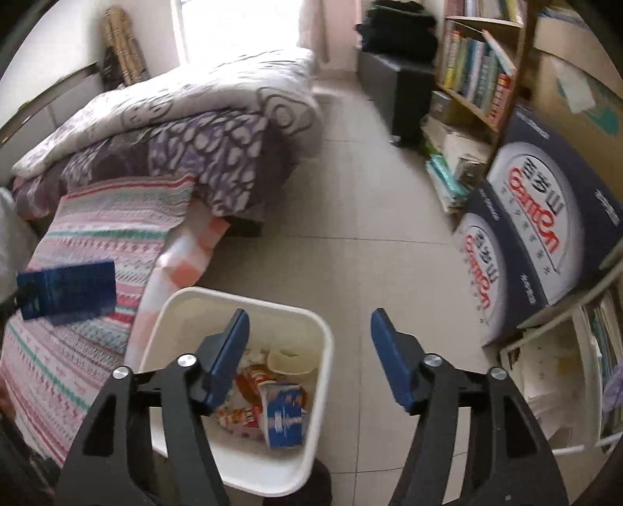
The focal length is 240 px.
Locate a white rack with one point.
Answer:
(553, 370)

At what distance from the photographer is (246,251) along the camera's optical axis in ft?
2.163

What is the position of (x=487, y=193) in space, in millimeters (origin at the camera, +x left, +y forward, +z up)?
(-439, 470, 153)

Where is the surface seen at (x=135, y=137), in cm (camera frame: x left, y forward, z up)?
(45.0, 43.4, 29.8)

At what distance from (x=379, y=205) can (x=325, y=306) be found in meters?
0.394

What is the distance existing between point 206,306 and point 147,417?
0.254 meters

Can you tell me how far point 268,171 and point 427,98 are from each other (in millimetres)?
768

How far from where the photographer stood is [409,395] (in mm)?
64

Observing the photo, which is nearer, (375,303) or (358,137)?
(375,303)

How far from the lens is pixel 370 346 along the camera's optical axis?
1.626 feet

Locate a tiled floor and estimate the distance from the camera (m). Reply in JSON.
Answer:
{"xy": [351, 234], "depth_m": 0.687}

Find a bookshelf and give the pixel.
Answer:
(475, 66)

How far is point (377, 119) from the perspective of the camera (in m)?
1.205

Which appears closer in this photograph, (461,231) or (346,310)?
(346,310)

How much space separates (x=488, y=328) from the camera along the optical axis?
1.457ft

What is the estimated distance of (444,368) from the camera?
0.224 ft

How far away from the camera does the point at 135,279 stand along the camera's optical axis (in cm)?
29.6

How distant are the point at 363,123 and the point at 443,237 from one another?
0.834 meters

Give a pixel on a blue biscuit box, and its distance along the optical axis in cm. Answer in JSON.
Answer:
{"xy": [282, 413], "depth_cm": 32.9}

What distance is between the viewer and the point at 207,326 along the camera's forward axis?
0.321 m

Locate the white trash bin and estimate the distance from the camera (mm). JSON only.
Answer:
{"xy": [187, 304], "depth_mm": 291}
